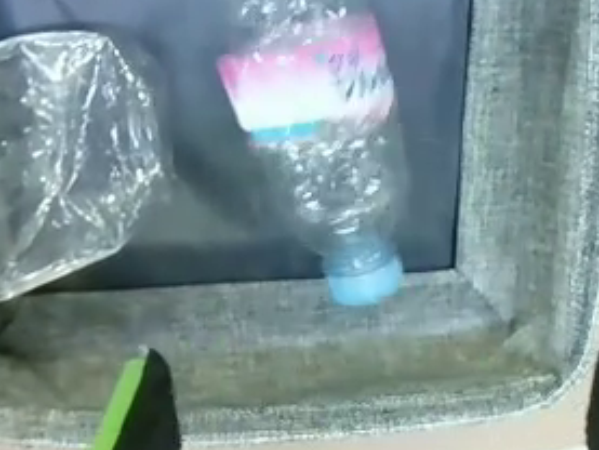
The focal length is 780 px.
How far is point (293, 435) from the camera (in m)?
0.301
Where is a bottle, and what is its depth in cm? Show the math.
Location: (308, 76)
Edges: (237, 116), (390, 76)
Apparent size = sqrt((390 - 237)^2 + (116 - 76)^2) = 158 px
True size ≈ 5.9 cm
Depth = focal length * true size / apparent size = 780 * 5.9 / 158 = 29.1 cm
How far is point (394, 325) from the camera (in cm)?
36.2
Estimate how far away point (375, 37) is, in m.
0.291
